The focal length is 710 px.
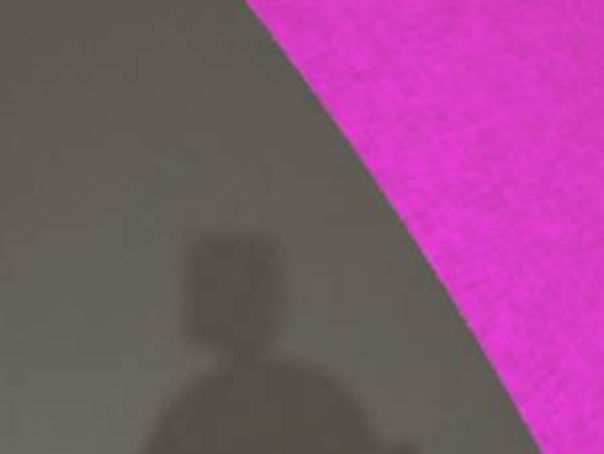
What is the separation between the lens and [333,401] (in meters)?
0.297

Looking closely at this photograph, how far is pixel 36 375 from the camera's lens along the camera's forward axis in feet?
0.868

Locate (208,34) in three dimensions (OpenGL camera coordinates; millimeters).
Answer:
(-49, 107, -380)

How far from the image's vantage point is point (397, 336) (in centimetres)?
32.2

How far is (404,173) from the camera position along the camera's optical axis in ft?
4.061

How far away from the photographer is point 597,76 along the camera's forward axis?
5.192ft

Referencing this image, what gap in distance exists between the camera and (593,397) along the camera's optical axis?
113.7cm

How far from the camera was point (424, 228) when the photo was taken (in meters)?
1.191

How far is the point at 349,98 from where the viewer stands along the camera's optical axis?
1.287m

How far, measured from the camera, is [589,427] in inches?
43.53
